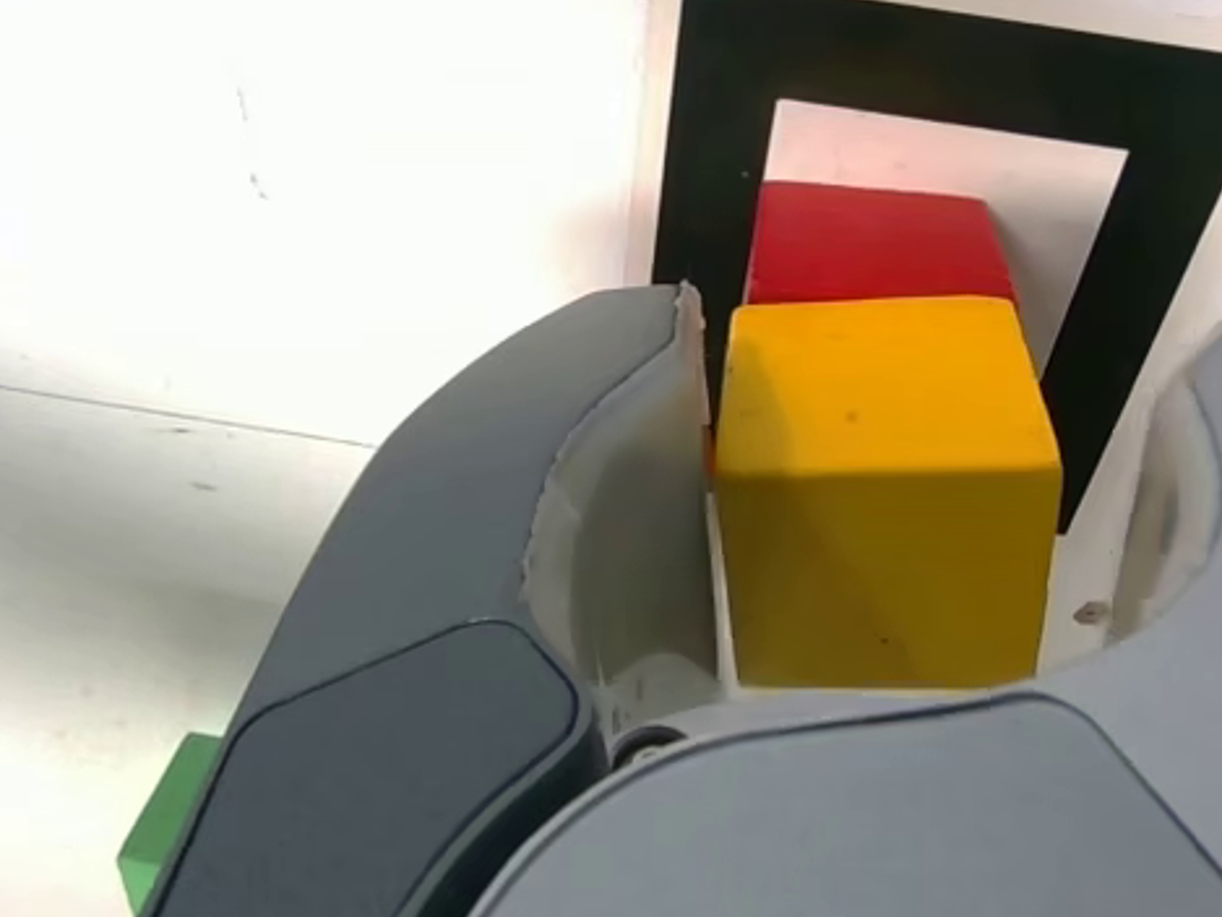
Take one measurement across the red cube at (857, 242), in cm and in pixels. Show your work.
Actual size ≈ 4.0 cm
Edges: (754, 242), (1001, 242)
Size in the image = 1001 - 754 = 247 px
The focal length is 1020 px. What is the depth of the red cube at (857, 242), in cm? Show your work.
Depth = focal length × actual size / size in the image = 1020 × 4.0 / 247 = 16.5 cm
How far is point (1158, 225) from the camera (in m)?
0.181
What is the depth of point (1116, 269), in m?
0.187
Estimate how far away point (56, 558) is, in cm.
26.1
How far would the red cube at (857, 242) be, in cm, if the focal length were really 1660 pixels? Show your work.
Depth = focal length × actual size / size in the image = 1660 × 4.0 / 247 = 26.9 cm
